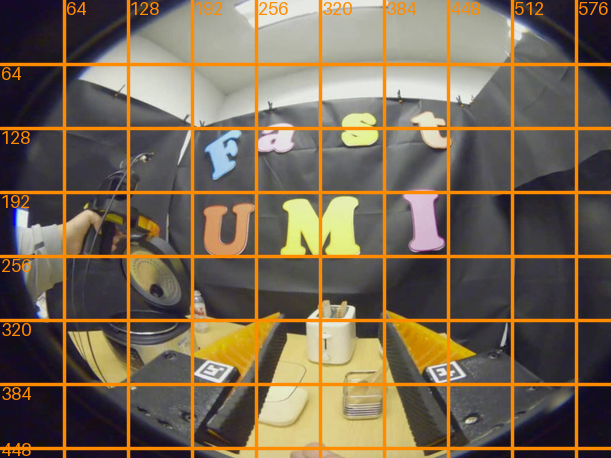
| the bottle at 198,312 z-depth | 681 mm |
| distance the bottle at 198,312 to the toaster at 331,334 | 513 mm |
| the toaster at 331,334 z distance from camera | 492 mm |
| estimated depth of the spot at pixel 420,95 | 948 mm |
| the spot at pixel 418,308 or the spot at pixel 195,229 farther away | the spot at pixel 195,229 |
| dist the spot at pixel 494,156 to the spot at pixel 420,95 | 660 mm |
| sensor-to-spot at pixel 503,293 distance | 602 mm |
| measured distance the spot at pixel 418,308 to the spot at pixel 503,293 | 431 mm |
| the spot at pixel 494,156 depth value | 672 mm |
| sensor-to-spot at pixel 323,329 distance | 500 mm |
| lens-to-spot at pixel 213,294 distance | 980 mm |
